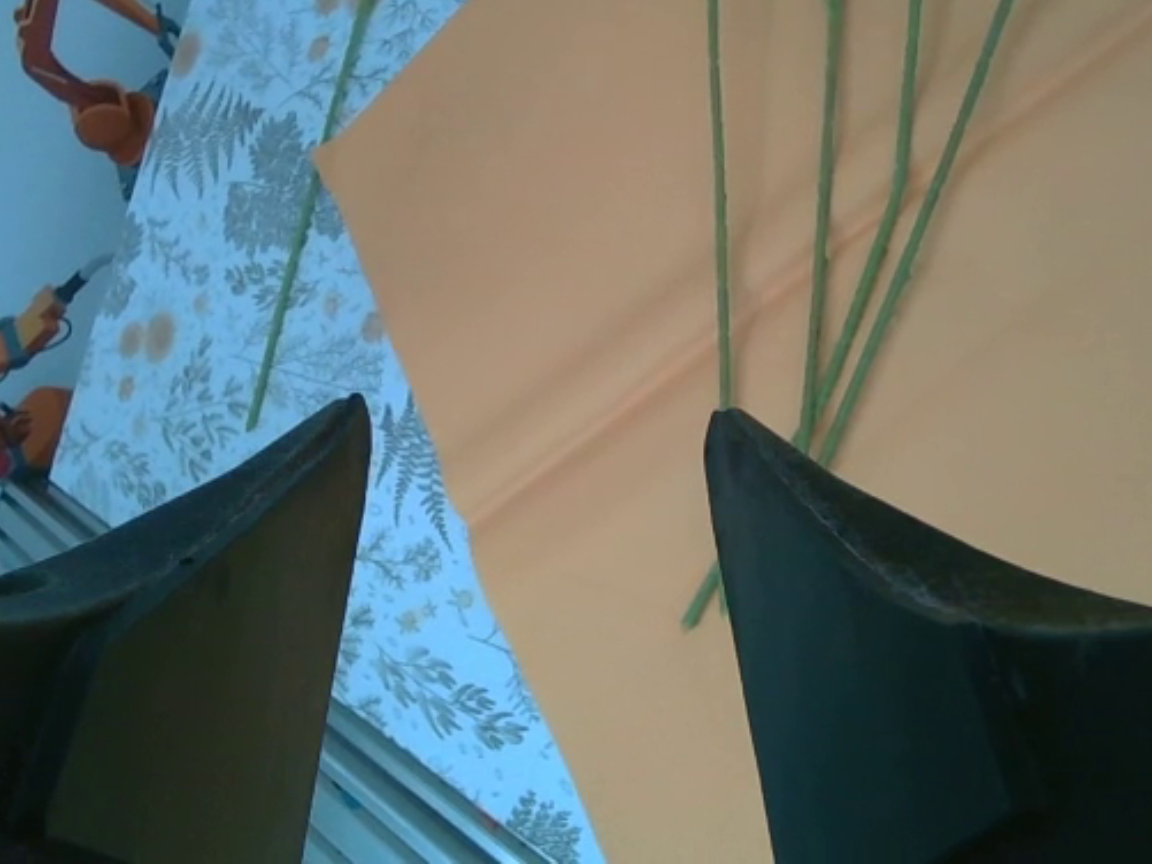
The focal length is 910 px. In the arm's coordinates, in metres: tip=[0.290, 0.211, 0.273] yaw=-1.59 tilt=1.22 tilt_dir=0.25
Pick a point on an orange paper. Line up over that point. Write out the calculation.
Orange paper: at (1070, 405)
Going straight down, the gripper lands at: (932, 502)
Gap right in the picture ~ 0.051 m
Gap up in the picture ~ 0.033 m
Picture right, in the arm's axes = (cos(yaw), sin(yaw)) = (cos(-1.59), sin(-1.59)) = (-0.019, -1.000)
Picture up, in the arm's axes = (-sin(yaw), cos(yaw)) = (1.000, -0.019)
Move = gap right * picture right + gap up * picture up = 0.051 * (-0.019, -1.000) + 0.033 * (1.000, -0.019) = (0.032, -0.052) m
Goal = tip + move = (0.290, 0.211) + (0.032, -0.052) = (0.322, 0.159) m
Length of the move = sqrt(0.032**2 + (-0.052)**2) = 0.061 m
Already lined up (within 0.02 m)? 0.061 >= 0.02, so no
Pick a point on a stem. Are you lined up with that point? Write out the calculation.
Stem: at (987, 54)
Going straight down, the gripper lands at: (932, 502)
Gap right in the picture ~ 0.044 m
Gap up in the picture ~ 0.172 m
Picture right, in the arm's axes = (cos(yaw), sin(yaw)) = (cos(-1.59), sin(-1.59)) = (-0.019, -1.000)
Picture up, in the arm's axes = (-sin(yaw), cos(yaw)) = (1.000, -0.019)
Move = gap right * picture right + gap up * picture up = 0.044 * (-0.019, -1.000) + 0.172 * (1.000, -0.019) = (0.171, -0.047) m
Goal = tip + move = (0.290, 0.211) + (0.171, -0.047) = (0.461, 0.164) m
Length of the move = sqrt(0.171**2 + (-0.047)**2) = 0.177 m
Lined up (within 0.02 m)? 0.177 >= 0.02, so no
